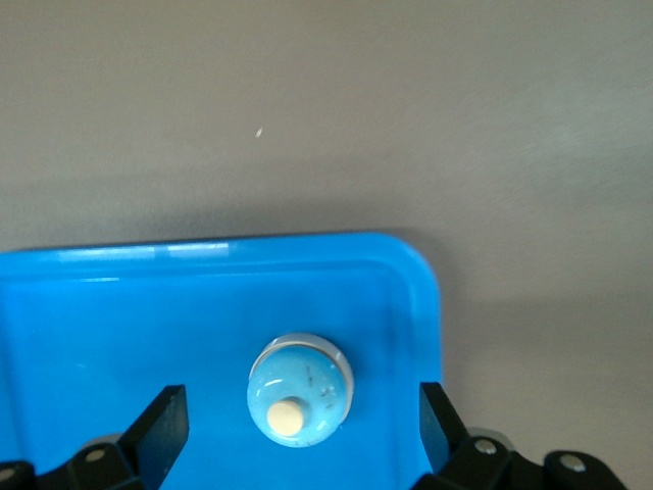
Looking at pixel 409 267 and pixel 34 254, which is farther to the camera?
pixel 34 254

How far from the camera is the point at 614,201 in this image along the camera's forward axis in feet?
0.699

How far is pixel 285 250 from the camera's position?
0.211 m

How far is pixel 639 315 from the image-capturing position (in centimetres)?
21.9

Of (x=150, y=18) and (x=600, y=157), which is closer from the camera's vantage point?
(x=600, y=157)

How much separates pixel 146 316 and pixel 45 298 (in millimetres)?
77

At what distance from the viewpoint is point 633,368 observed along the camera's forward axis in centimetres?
22.3

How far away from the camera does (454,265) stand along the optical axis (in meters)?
0.231

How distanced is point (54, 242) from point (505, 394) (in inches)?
12.24

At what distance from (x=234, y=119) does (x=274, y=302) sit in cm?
11.5

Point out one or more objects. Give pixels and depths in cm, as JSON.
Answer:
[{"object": "blue bell", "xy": [301, 388], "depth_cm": 21.4}]

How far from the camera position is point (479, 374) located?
23.7 centimetres

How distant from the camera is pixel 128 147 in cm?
25.1

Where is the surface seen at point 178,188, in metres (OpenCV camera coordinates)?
(-0.096, -0.037, 0.250)

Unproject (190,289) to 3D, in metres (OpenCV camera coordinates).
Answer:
(-0.090, 0.028, 0.256)

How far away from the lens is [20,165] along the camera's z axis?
0.871ft

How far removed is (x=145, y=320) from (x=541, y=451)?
0.264m

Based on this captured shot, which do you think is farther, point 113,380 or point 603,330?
point 113,380
